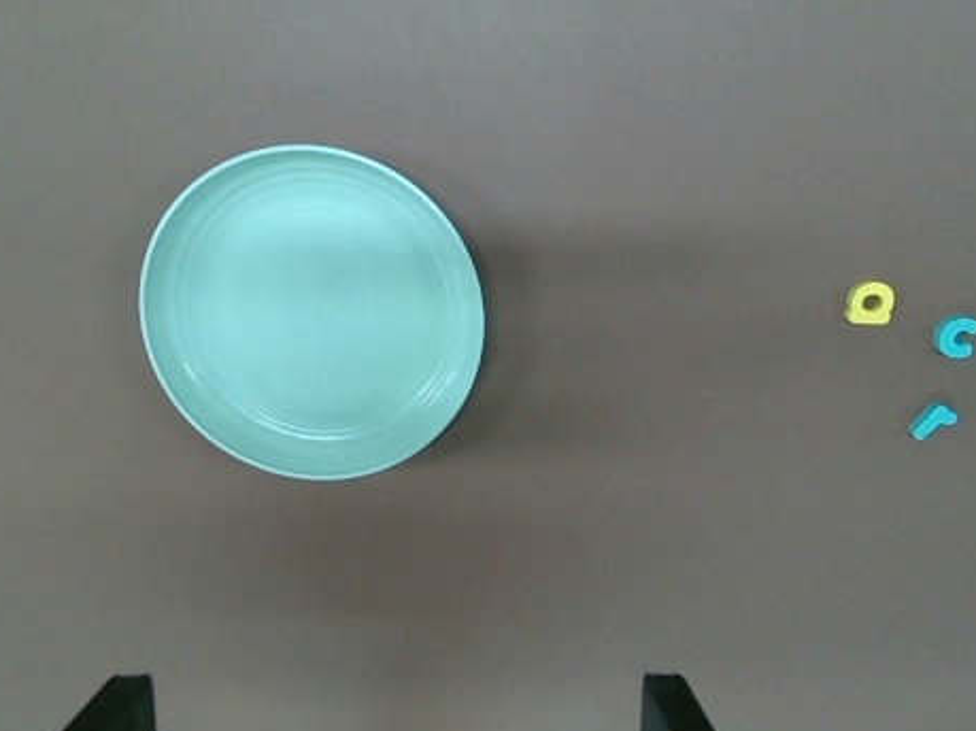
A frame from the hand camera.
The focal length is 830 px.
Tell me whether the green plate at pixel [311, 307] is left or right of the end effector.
left
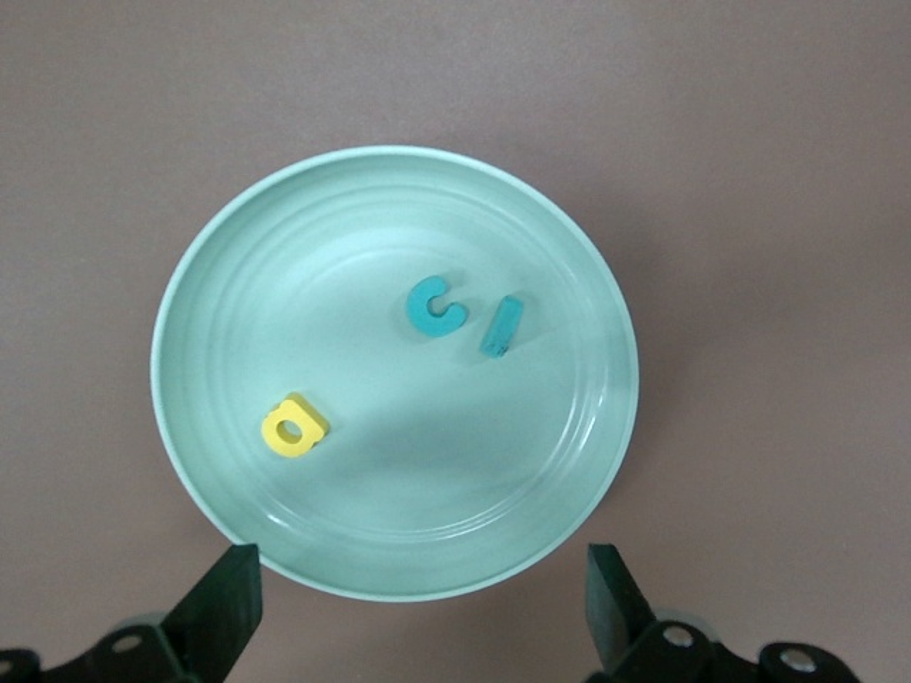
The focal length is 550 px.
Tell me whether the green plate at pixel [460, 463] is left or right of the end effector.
right
